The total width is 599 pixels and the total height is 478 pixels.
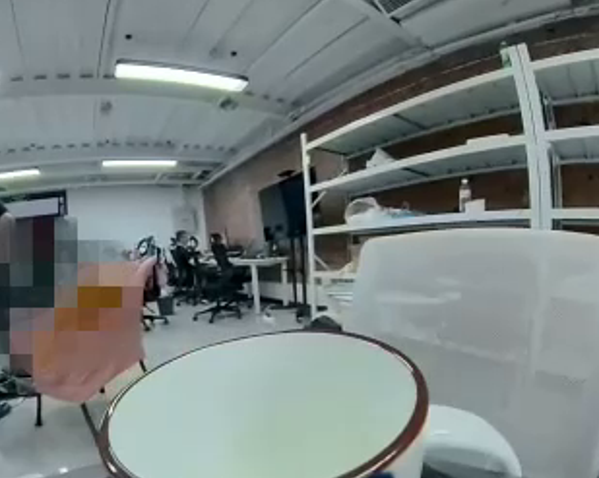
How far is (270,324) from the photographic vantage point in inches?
123.40

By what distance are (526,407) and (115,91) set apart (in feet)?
12.201

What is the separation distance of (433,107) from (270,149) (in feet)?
9.512

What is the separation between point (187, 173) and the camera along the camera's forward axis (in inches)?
222.80

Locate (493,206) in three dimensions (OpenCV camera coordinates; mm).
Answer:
(1467, -309, 2101)

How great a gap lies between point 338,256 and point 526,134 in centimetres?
223.4

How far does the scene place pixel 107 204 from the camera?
5.061 m

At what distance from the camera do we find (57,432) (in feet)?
3.292

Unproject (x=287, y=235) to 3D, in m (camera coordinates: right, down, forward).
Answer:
(-0.139, -0.050, 3.599)

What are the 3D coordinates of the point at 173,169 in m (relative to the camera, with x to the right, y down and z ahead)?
(-2.311, -1.380, 5.327)

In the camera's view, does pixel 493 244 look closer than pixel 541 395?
No

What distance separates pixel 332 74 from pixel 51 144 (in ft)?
13.275

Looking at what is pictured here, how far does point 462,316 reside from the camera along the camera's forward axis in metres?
0.432

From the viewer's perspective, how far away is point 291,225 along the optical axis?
3548 millimetres

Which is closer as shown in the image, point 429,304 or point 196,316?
point 429,304

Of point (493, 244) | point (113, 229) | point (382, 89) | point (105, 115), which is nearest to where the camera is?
point (493, 244)

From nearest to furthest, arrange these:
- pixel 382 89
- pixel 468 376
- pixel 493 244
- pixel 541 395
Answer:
pixel 541 395
pixel 468 376
pixel 493 244
pixel 382 89

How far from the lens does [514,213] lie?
1.494 meters

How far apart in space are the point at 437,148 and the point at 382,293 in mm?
2409

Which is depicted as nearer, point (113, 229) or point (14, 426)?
point (14, 426)

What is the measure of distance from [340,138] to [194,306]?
10.946 ft

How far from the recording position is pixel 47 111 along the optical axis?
2877mm

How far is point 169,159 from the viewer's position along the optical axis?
15.694 feet
